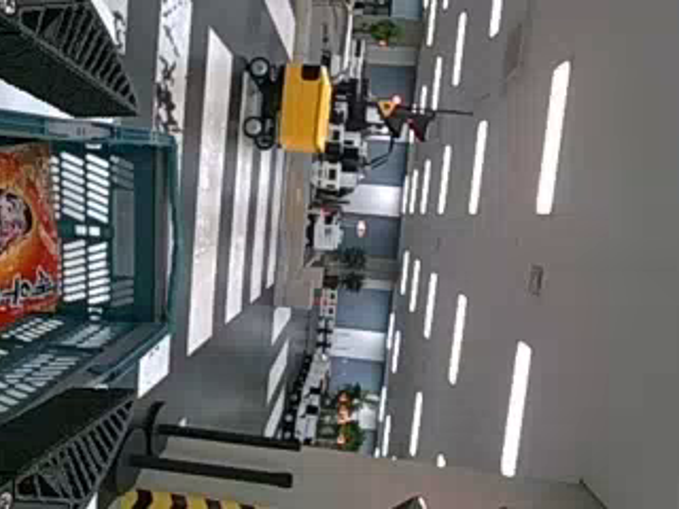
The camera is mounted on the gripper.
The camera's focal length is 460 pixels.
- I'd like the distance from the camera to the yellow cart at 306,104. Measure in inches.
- Roughly 159.8 inches.
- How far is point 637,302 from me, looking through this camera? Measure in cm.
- Somewhere near 266.2 centimeters.
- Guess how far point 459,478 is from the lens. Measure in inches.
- Roughly 115.4 inches.
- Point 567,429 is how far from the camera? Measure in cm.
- I'd estimate 327.1 centimeters.
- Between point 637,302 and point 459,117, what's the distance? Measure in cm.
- ~584.1 centimeters
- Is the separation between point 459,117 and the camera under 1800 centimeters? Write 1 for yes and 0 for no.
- 1
